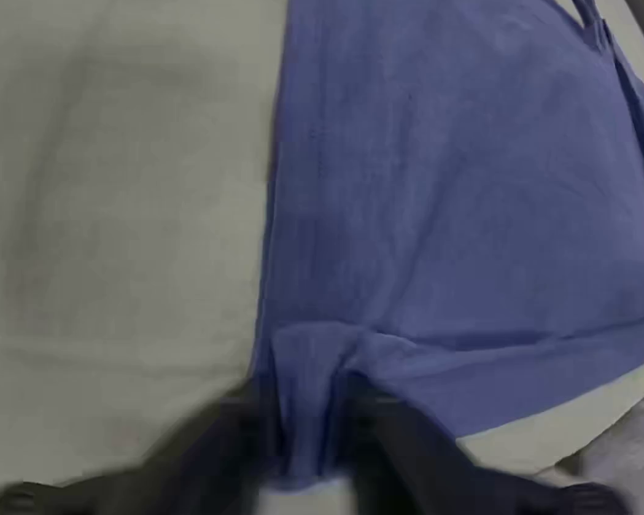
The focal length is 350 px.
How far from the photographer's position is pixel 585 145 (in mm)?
218

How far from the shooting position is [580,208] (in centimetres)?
21.1

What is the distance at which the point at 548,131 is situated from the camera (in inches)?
8.09

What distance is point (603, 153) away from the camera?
0.225 metres
